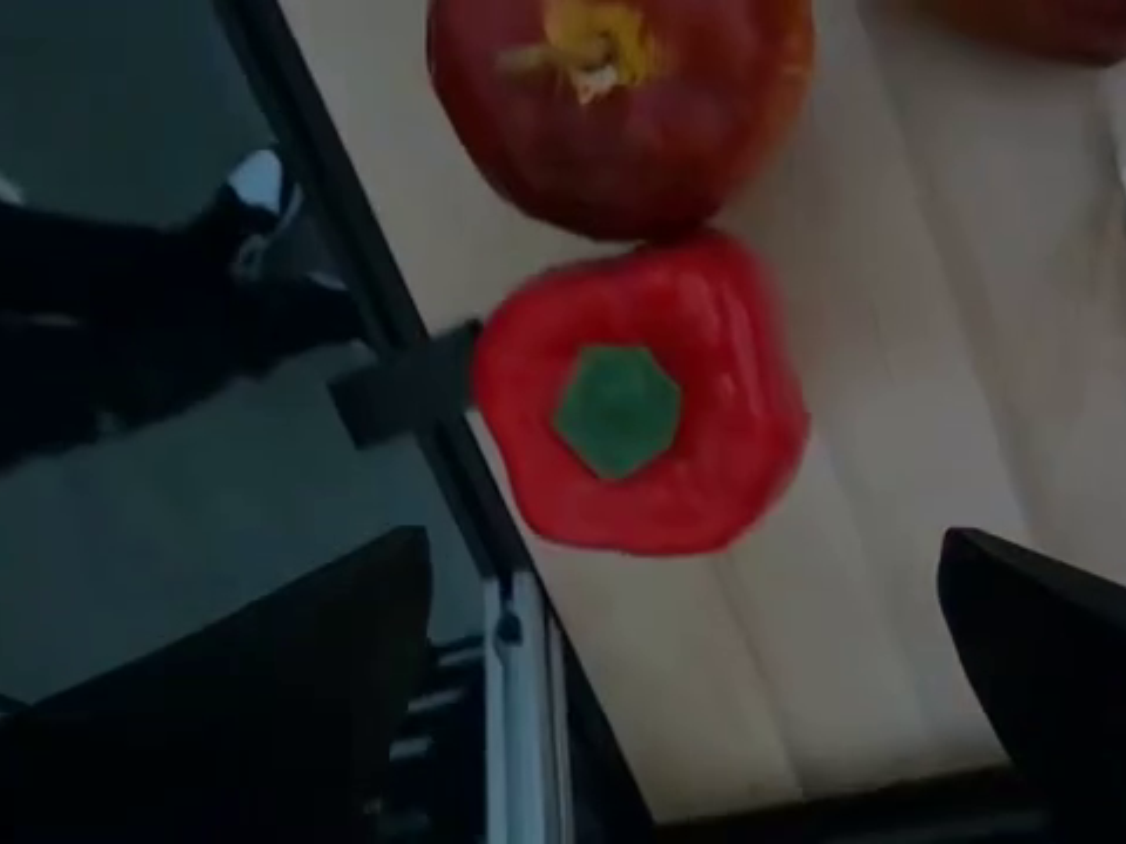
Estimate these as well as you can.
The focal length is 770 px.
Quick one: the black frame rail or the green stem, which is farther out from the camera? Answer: The black frame rail lies farther out.
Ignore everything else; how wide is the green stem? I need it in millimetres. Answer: Probably around 24 millimeters.
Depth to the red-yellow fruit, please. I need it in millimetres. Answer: It's roughly 131 millimeters from the lens.
